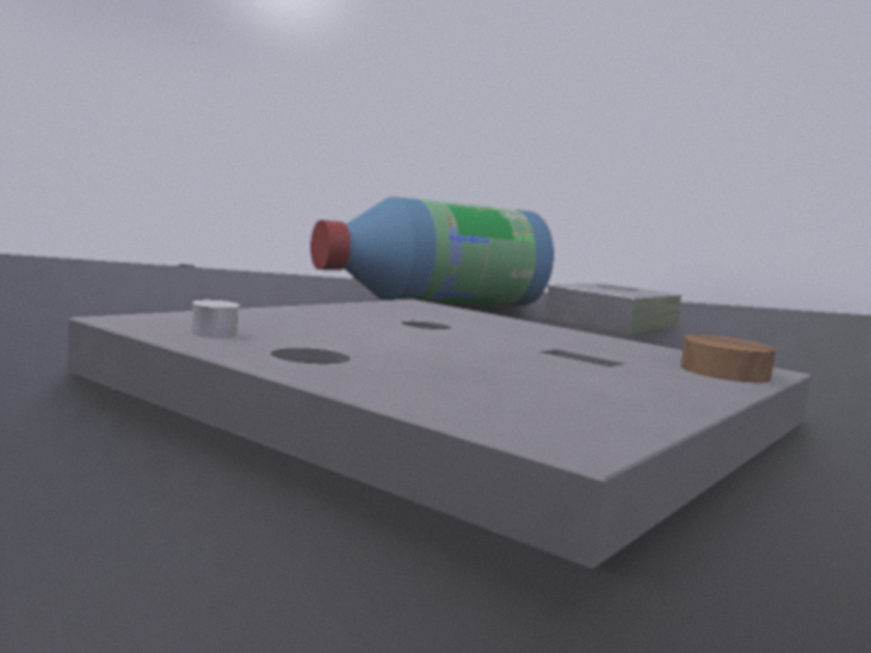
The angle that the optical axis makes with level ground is 8°.
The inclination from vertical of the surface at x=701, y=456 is 0°.
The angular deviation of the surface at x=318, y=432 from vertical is 0°.
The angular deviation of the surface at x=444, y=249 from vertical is 8°.
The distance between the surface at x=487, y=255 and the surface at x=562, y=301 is 0.054m.
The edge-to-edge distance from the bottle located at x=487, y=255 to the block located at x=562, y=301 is 0.012m.
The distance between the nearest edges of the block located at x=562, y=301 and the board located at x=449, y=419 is 0.140m.
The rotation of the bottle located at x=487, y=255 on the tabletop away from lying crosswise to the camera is 31°.
